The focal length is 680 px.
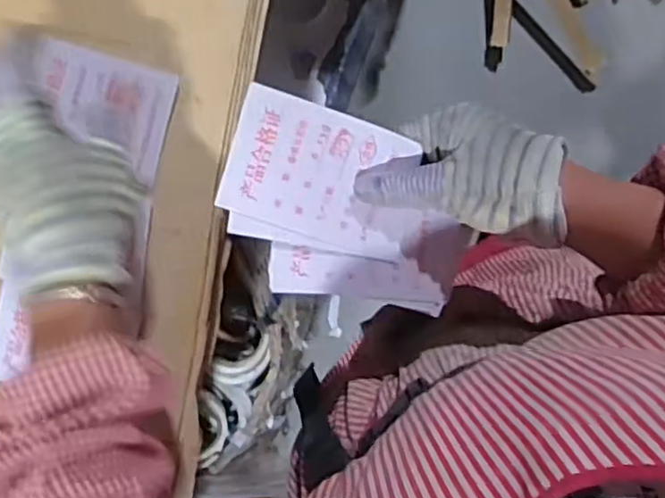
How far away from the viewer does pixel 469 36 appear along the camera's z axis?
1.361 metres

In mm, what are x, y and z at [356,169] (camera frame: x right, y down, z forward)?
(14, -48, 413)

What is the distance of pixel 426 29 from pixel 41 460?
1274mm

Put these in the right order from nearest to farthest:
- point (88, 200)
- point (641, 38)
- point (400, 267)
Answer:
point (88, 200), point (400, 267), point (641, 38)

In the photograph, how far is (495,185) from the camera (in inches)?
14.73

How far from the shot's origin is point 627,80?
1.347 m

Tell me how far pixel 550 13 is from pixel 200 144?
1042 millimetres

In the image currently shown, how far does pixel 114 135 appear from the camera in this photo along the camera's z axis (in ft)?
1.502

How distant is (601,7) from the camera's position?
1340mm

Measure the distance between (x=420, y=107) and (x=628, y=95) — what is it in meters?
0.402

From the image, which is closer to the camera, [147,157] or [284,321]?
[147,157]

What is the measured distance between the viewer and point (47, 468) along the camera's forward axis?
0.312 metres

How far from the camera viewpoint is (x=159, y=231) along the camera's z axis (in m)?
0.462

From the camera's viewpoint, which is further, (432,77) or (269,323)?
(432,77)

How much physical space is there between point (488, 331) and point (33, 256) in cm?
31.4

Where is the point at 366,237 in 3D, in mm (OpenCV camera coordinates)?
(21, -7, 425)

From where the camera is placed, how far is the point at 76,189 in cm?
34.5

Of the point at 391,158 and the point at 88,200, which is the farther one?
the point at 391,158

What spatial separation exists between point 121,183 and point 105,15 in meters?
0.160

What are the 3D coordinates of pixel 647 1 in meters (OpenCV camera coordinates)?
(0.600, -0.472, 1.355)

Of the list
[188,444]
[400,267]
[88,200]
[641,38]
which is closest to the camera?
[88,200]

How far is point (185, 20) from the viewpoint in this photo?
45.7cm

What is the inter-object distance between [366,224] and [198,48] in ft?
0.544
